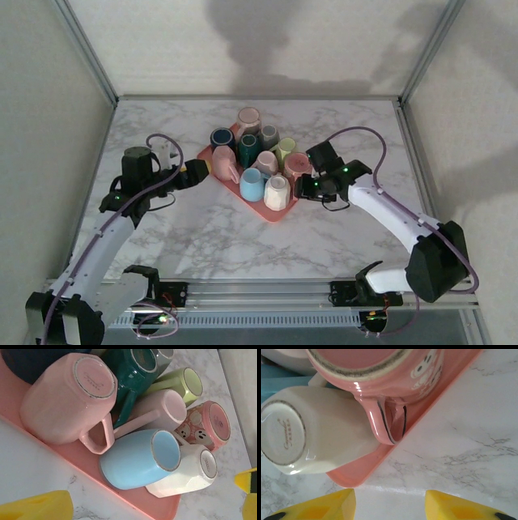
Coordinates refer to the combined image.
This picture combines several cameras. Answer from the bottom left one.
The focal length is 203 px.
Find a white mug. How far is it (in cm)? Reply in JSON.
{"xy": [185, 474], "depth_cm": 29.7}
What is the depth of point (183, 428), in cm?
36.4
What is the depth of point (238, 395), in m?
0.824
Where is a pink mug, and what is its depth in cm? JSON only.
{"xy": [68, 401], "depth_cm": 19.3}
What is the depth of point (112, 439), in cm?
26.1
